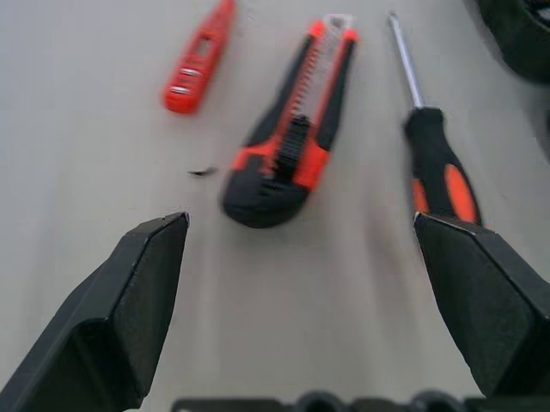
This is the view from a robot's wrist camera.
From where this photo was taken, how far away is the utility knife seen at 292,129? approximately 0.155 metres
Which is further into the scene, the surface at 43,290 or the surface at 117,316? the surface at 43,290
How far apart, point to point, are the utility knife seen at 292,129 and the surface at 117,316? approximately 0.117 metres
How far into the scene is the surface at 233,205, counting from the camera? approximately 0.146 metres
